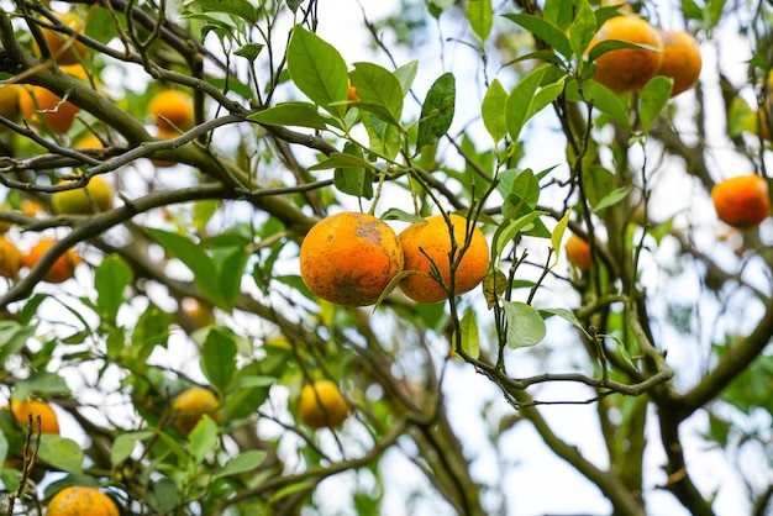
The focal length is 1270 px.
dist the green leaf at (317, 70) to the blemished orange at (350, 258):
4.8 inches
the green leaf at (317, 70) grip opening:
1.4 inches
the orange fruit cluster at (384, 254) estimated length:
4.9 inches
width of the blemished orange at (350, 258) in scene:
2.6 inches
